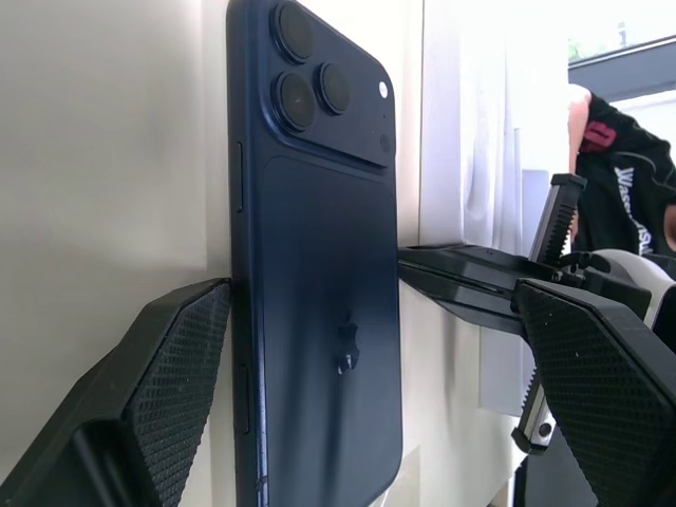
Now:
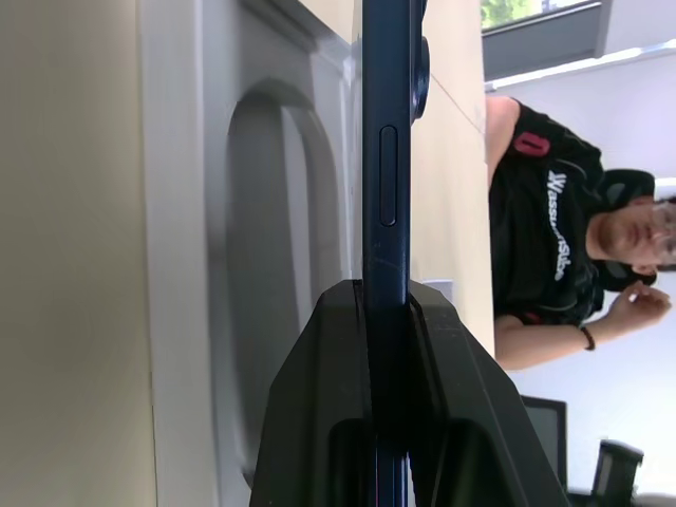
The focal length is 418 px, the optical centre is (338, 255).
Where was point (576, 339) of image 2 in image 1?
hidden
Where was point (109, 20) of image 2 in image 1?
out of view
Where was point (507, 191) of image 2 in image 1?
hidden
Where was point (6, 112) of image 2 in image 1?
out of view
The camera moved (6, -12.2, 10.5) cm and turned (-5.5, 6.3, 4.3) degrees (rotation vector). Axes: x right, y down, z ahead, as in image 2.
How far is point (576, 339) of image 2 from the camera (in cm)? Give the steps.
Match in image 1: hidden, so can't triangulate
Depth ~ 89.9 cm
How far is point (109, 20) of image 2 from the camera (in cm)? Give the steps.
Match in image 1: out of view, so can't triangulate
Depth ~ 8.6 cm
